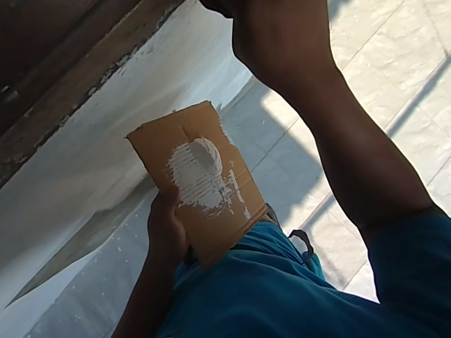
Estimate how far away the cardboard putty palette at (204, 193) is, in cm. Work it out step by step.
Edges: (157, 118), (232, 247)
Actual size ≈ 25.2 cm
Size in the image = √((232 - 157)² + (247 - 118)²) = 149 px
Focal length ≈ 280 px
Distance = focal length × actual size / size in the image = 280 × 25.2 / 149 = 47.4 cm
